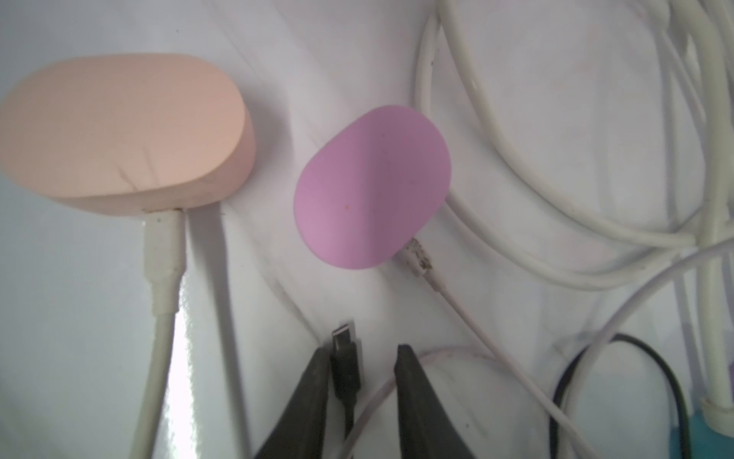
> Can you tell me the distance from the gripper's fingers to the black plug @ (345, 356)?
roughly 0.7cm
